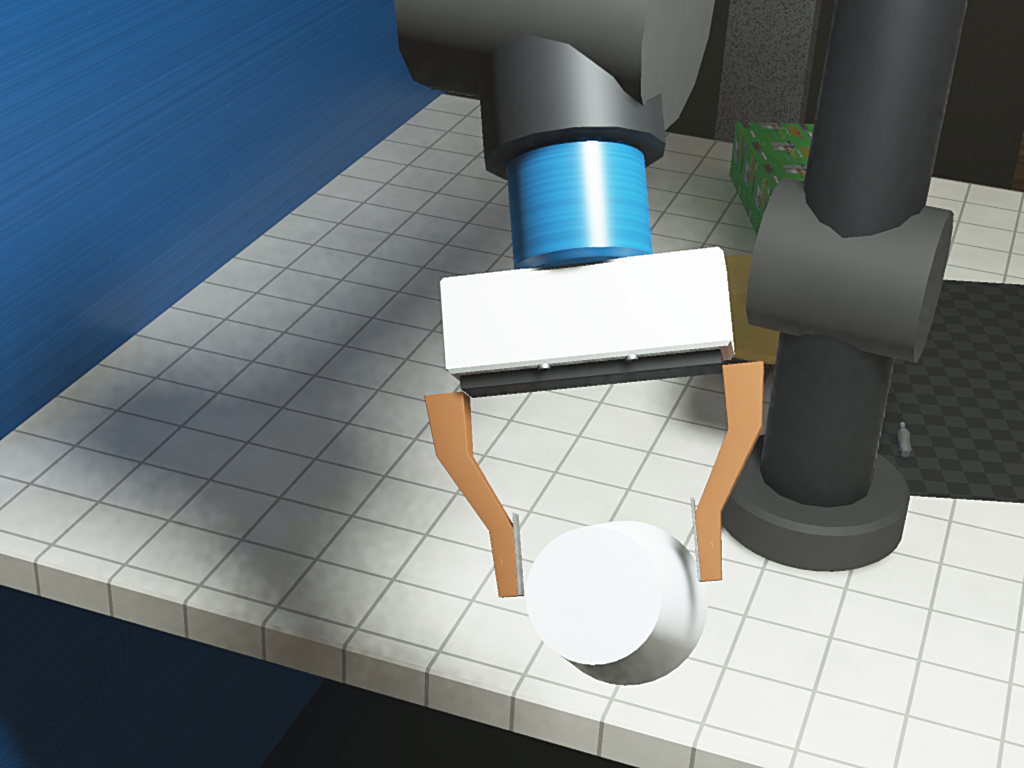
the plug at pixel <904, 440> distance from lens (centimeters)	115.8
spatial distance the cup at pixel <618, 601> to the plug at pixel <904, 440> (centimeters)	65.6
depth reading for the cup at pixel <618, 601> (centimeters)	55.2
